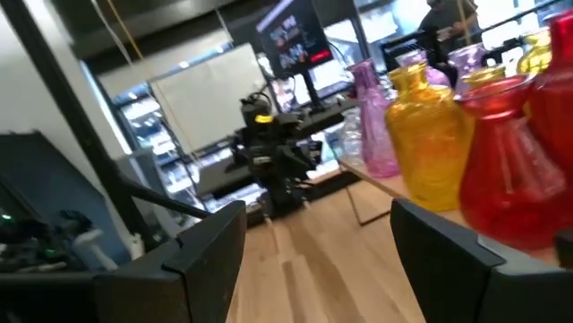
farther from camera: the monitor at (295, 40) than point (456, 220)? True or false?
true

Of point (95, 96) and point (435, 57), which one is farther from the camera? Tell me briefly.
I'd go with point (95, 96).

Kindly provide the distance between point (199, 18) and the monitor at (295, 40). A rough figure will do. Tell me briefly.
Around 2.7 m.

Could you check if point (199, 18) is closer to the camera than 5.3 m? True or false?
true

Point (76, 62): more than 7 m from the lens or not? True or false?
false

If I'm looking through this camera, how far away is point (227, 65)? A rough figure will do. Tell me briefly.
I'd say 3.3 m.

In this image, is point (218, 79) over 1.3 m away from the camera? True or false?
true

